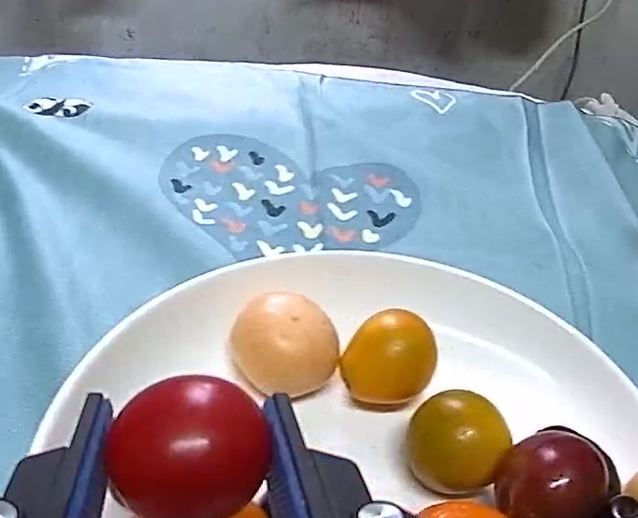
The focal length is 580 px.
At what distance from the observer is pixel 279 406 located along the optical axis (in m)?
0.113

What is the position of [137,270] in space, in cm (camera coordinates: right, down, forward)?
(-9.2, 0.6, 28.3)

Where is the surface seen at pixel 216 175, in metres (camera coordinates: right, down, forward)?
(-0.065, -0.054, 0.366)

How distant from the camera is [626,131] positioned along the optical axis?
53.9 cm

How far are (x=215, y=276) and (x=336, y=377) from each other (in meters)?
0.069

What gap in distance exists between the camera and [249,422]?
0.105 meters

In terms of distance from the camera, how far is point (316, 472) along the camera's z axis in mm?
95

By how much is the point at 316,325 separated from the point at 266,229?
117mm

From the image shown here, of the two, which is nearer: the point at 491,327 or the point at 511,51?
the point at 491,327

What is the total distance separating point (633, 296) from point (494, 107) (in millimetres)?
238

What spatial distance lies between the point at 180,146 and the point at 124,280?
138mm

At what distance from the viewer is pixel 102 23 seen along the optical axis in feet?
2.882

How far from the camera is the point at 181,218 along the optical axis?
0.322m

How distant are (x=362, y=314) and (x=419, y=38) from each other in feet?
2.823

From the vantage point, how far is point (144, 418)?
0.326ft

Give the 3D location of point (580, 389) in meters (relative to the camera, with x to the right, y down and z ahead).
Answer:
(0.125, 0.059, 0.246)

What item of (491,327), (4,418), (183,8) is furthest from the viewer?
(183,8)

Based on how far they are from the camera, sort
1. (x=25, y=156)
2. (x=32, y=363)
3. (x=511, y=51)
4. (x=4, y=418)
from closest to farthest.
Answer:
(x=4, y=418), (x=32, y=363), (x=25, y=156), (x=511, y=51)

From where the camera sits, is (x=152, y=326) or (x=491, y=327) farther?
(x=491, y=327)

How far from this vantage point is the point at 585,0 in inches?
37.73

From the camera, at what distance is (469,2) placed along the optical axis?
0.959 m

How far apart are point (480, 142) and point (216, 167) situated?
8.81 inches
